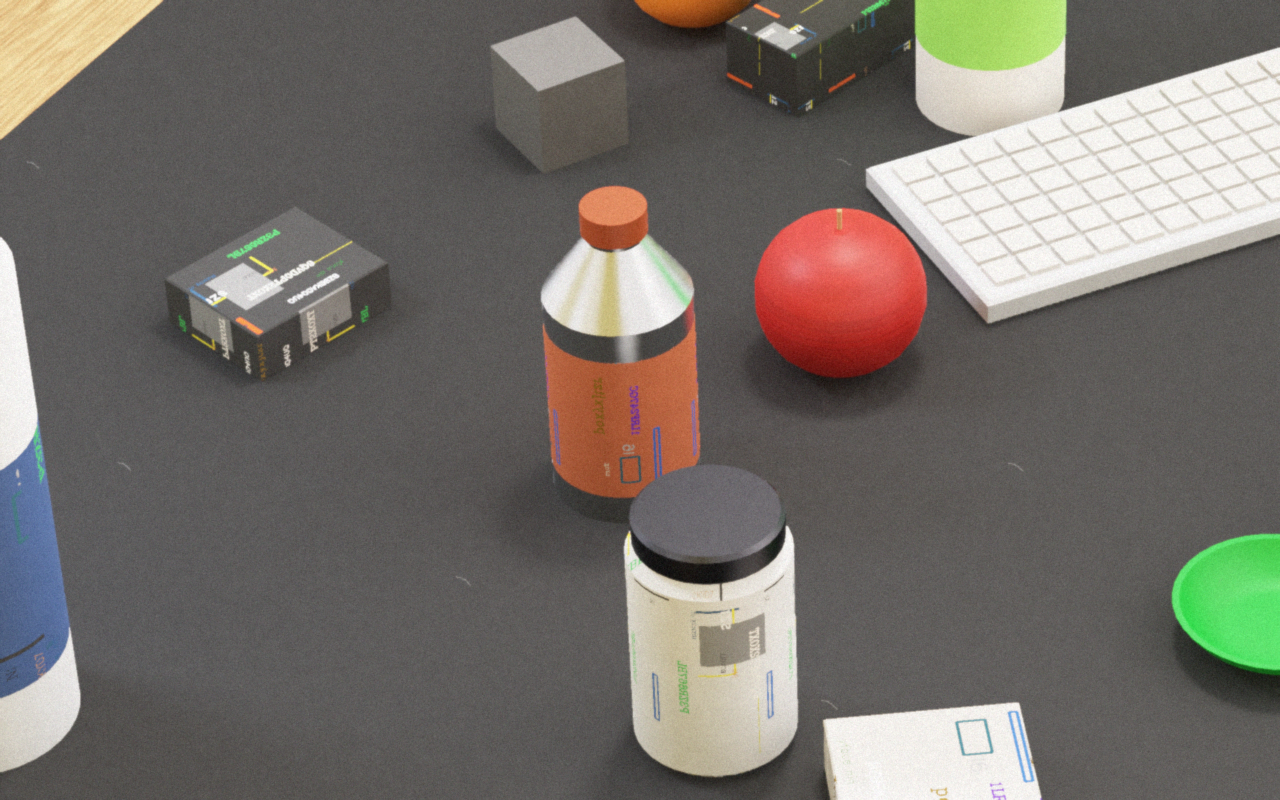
Q: Is the block at (559,94) farther from the camera than the jar at (711,620)? (yes/no)
A: Yes.
Q: What's the camera's distance to the box at (278,293)? I need it in m.
A: 2.14 m.
Q: please estimate depth for the bottle at (618,360)
I need it in m.
A: 1.98 m.
